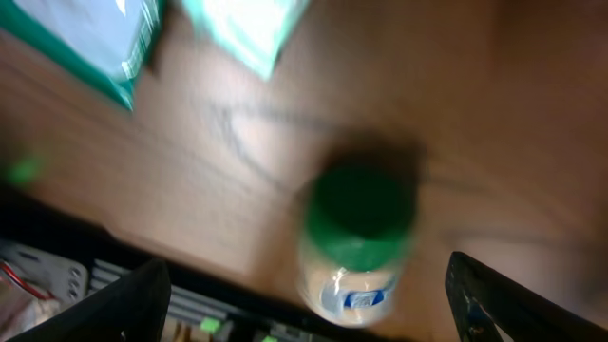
Input: With x set to the green-lidded jar @ (355, 245)'s center column, would img[:, :x] contain the green glove package @ (93, 34)'s center?
a. yes
b. no
Output: a
Input: In the camera image, with column numbers increasing leftward, does the green glove package @ (93, 34) have a smaller or larger column number than the gripper?
a. larger
b. smaller
Output: a
